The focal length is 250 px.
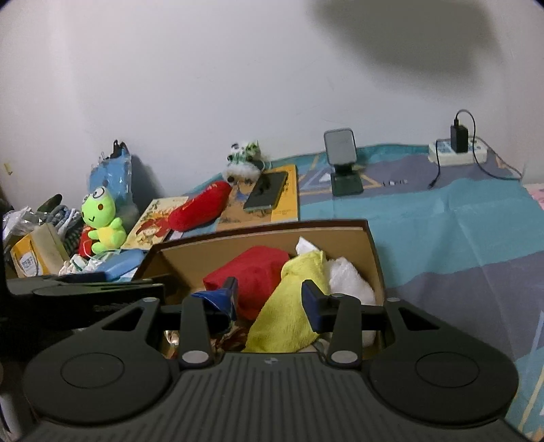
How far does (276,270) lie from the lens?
10.85 inches

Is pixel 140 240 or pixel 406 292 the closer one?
pixel 406 292

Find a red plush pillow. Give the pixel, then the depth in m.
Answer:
(201, 206), 0.562 m

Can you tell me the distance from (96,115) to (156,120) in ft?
0.82

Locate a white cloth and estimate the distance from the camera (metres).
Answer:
(347, 279), 0.264 metres

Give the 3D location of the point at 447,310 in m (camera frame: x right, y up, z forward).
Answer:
(0.226, -0.112, 0.255)

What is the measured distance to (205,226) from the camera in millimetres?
572

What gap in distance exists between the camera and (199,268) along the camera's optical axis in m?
0.38

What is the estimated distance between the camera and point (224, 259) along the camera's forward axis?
1.191 ft

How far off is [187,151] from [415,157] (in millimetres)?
629

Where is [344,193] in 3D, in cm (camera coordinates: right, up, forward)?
(15.2, 6.3, 52.3)

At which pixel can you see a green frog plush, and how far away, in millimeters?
[102,221], 562 millimeters

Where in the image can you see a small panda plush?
[245, 160]

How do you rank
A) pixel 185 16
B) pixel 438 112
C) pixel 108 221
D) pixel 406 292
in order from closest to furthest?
pixel 406 292 < pixel 185 16 < pixel 438 112 < pixel 108 221

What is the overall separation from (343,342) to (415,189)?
50.0 cm

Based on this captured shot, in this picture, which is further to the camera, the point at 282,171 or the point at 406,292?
the point at 282,171

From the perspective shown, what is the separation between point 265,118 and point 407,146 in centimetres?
38.2

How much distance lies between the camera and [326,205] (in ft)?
1.67

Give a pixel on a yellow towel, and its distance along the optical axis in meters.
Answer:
[289,306], 0.242 meters

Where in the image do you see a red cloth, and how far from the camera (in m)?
(252, 272), 0.272 m

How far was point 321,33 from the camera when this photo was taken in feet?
1.47

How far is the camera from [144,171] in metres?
0.74

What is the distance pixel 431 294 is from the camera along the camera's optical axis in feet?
0.93
